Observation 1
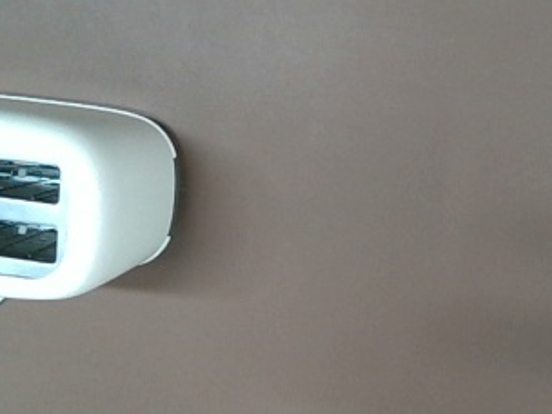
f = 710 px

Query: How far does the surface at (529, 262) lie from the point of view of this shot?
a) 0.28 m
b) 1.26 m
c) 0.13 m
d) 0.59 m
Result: d
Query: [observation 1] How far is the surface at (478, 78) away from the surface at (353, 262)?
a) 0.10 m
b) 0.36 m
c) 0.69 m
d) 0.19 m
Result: d
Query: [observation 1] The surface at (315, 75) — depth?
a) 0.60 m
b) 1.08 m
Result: a
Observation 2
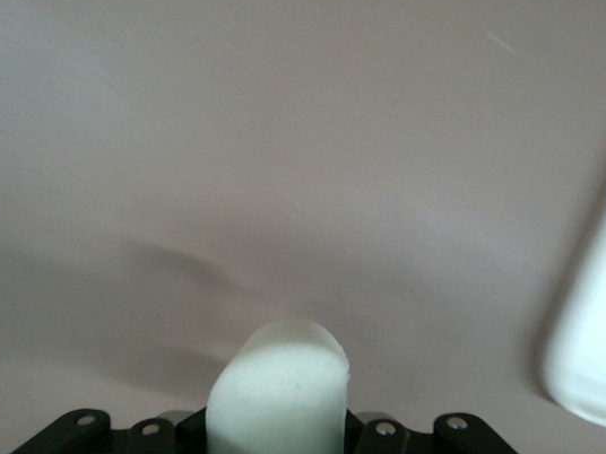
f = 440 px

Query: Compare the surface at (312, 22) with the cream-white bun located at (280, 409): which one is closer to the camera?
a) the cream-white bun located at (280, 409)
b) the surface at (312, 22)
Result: a
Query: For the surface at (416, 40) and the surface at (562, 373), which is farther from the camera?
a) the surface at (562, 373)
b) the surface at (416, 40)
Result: a
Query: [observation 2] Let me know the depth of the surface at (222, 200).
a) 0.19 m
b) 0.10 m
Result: a
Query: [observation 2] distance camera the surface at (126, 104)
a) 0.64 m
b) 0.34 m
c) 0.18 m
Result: c
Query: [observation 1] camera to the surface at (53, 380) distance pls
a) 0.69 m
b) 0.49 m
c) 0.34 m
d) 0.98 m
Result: a
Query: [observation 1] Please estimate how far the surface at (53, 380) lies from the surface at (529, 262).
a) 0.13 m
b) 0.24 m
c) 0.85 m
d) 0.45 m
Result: d
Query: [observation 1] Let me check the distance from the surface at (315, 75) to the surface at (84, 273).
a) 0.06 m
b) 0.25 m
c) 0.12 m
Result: b
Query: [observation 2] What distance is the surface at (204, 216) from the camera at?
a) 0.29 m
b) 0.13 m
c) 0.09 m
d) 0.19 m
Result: d
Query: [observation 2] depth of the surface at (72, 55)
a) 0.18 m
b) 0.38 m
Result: a
